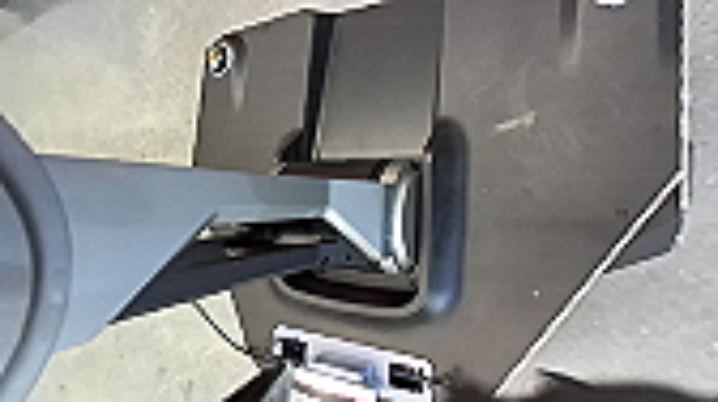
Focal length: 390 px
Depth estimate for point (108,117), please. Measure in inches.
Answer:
48.8 in
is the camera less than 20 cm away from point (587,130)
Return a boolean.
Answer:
false
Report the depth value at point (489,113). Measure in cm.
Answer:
41.4 cm
